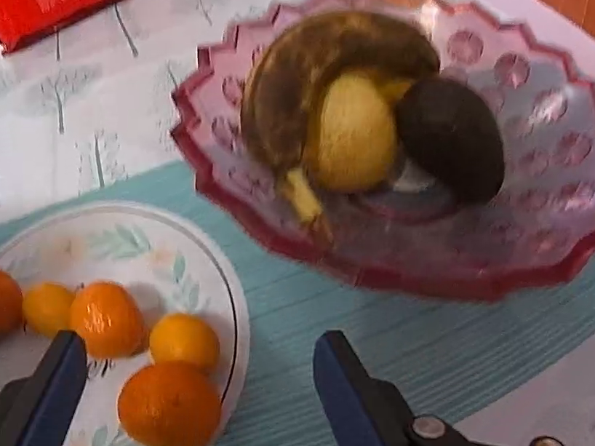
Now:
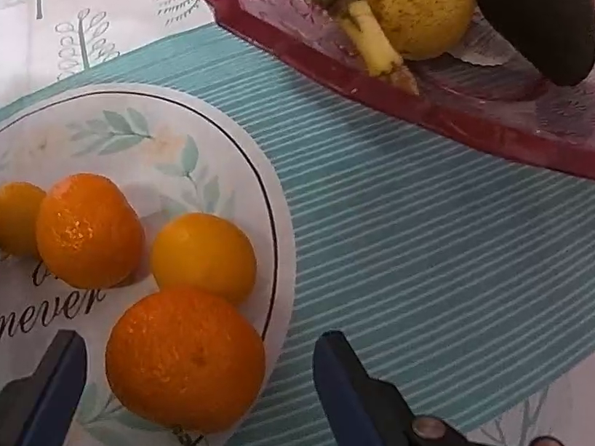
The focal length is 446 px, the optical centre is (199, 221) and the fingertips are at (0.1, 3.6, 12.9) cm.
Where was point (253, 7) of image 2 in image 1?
[223, 172]
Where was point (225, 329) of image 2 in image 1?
[195, 388]
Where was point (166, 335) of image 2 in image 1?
[158, 389]
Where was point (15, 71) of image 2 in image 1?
[42, 180]
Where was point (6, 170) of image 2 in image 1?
[38, 267]
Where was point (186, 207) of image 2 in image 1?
[176, 306]
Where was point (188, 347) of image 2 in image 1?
[169, 394]
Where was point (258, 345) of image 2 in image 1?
[219, 400]
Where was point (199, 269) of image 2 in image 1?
[180, 349]
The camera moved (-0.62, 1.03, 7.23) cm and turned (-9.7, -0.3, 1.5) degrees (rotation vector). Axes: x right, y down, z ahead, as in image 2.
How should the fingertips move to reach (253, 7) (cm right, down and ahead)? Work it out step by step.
Match in image 1: (223, 172)
Lens distortion: too large to triangulate
Depth by eye: about 13.1 cm
Right of the camera: about 1.7 cm
Down from the camera: about -6.9 cm
Offset = (right, down, depth) - fingertips = (1.7, -6.9, 13.1) - (0.1, 3.6, 12.9) = (1.6, -10.5, 0.2) cm
Would the fingertips close on that exact spot? no
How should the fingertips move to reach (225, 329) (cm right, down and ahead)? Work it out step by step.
Match in image 1: (195, 388)
Lens distortion: small
With the camera's turn undone = (195, 388) rotated by (9.7, 0.3, -1.5) degrees = (201, 306)
Disparity in x = 201 - 225 = -24 px
Pixels from centre = 201 - 199 = 2 px
Depth = (focal length * move right - pixels from centre * move ahead) / disparity = (446 * (-0.62) - 2 * 7.23) / (-24) = (-276.52 - 14.46) / (-24) = -290.98 / (-24) = 12.1 cm
Right of the camera = (x - centre x) * depth / focal length = (225 - 199) * 12.1 / 446 = 0.7 cm
Down from the camera = (y - centre y) * depth / focal length = (329 - 221) * 12.1 / 446 = 2.9 cm
Offset = (right, down, depth) - fingertips = (0.7, 2.9, 12.1) - (0.1, 3.6, 12.9) = (0.6, -0.7, -0.8) cm
Would the fingertips close on that exact spot? yes
